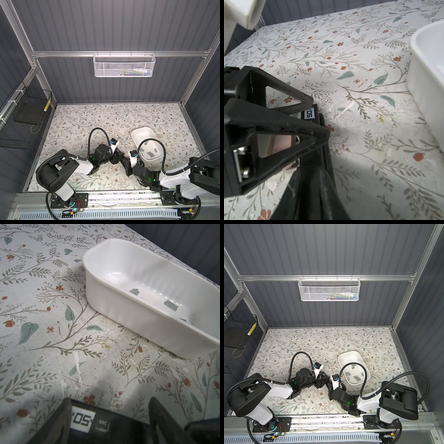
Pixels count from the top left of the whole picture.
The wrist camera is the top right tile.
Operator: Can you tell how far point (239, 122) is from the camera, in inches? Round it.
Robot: roughly 2in
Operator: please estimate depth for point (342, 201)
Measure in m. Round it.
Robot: roughly 0.13m
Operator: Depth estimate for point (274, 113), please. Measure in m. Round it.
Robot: roughly 0.08m
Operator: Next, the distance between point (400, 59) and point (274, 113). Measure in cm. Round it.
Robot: roughly 25cm
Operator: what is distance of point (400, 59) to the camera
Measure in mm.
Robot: roughly 251mm
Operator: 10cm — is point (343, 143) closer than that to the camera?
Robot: no
